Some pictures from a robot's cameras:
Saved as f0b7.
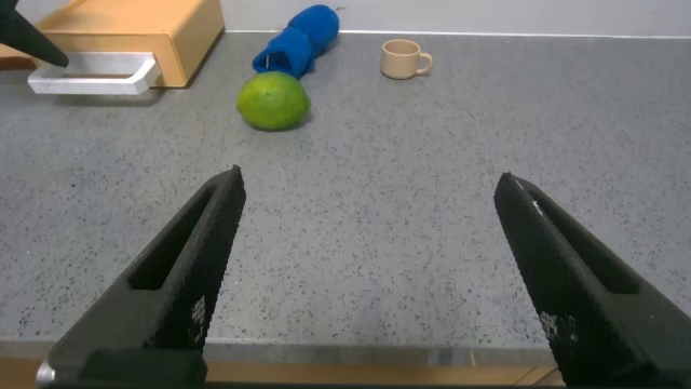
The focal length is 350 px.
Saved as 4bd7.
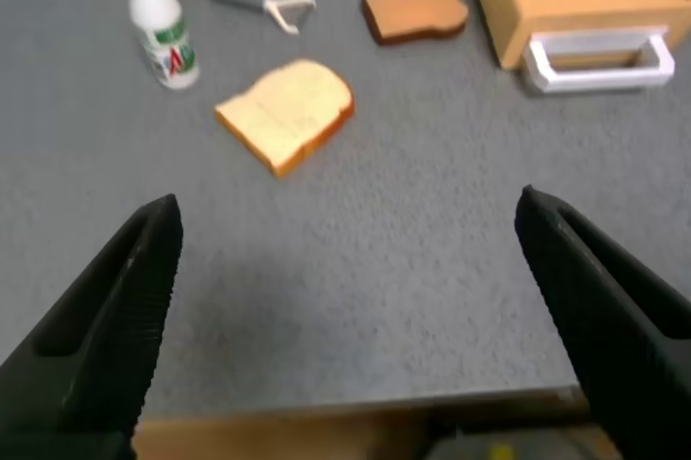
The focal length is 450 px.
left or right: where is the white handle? right
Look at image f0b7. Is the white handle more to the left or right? left
